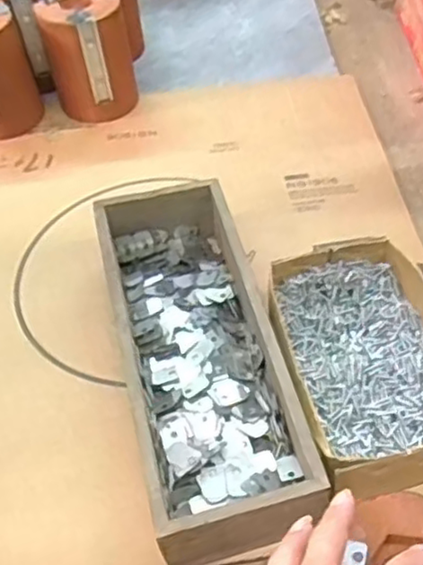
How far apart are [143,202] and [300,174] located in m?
0.174

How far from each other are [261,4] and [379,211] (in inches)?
15.05

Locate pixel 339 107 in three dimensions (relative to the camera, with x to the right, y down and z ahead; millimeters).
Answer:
(133, -177, 694)

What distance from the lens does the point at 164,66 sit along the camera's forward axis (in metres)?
0.769

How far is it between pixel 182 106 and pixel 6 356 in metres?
0.333

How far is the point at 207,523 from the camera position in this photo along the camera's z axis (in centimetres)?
35.5

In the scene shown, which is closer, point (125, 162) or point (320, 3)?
point (125, 162)

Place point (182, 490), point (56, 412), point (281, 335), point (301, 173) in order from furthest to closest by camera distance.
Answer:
1. point (301, 173)
2. point (56, 412)
3. point (281, 335)
4. point (182, 490)

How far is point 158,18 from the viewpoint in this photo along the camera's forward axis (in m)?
0.850

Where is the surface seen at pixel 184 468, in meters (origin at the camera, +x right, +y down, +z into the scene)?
(-0.017, 0.116, 0.409)

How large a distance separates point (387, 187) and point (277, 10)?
0.339 metres

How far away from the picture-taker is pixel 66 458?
461 millimetres

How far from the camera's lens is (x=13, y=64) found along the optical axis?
2.195ft

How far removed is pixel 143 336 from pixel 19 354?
0.100 meters

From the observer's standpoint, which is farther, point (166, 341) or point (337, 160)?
point (337, 160)

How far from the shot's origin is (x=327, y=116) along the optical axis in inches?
27.10

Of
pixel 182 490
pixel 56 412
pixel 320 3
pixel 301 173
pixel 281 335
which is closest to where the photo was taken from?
pixel 182 490

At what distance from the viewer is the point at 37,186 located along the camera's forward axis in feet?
2.157

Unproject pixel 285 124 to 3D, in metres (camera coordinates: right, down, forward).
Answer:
(0.076, -0.156, 0.686)

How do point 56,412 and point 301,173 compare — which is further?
point 301,173

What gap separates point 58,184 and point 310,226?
0.784 feet

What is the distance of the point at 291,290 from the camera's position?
503 mm

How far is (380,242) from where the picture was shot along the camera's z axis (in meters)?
0.503
